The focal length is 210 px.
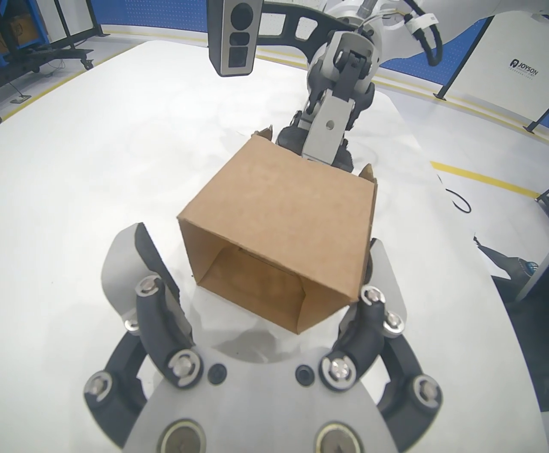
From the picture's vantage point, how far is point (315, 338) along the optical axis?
140 millimetres

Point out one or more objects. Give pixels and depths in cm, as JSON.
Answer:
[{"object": "box", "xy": [291, 200], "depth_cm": 9.9}, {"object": "open square tube", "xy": [279, 215], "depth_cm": 9.4}]

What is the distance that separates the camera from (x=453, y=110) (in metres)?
2.266

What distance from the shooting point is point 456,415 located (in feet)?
0.395

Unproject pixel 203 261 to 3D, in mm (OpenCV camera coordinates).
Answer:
(-39, 21, 137)

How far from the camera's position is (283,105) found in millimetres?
343

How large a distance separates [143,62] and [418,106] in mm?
2868

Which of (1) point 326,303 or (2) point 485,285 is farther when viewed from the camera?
(2) point 485,285

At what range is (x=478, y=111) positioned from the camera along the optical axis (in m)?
2.416

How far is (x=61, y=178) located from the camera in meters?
0.186

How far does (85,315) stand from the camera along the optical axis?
126 millimetres

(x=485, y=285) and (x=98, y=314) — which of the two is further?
(x=485, y=285)

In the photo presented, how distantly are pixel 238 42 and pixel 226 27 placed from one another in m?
0.015

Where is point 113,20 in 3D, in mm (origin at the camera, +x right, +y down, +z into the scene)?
(-1868, -2642, 2288)

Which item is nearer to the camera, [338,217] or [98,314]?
[338,217]

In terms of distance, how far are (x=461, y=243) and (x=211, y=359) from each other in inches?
11.51

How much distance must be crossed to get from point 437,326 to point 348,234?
0.146 m

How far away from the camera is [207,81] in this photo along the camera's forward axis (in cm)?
35.9
